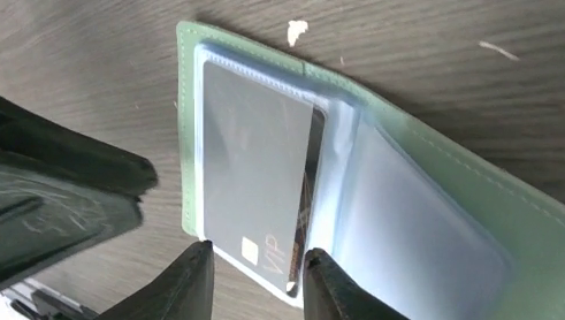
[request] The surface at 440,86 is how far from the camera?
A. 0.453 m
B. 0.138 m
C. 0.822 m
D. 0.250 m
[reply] B
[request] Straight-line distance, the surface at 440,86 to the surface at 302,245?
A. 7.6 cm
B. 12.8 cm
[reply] A
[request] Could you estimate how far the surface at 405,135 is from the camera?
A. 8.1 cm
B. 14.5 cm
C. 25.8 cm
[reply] B
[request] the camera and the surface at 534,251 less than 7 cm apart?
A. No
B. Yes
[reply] A
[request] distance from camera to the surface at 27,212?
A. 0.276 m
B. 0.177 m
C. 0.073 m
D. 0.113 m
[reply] B
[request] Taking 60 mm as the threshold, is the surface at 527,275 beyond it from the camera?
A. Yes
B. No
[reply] A
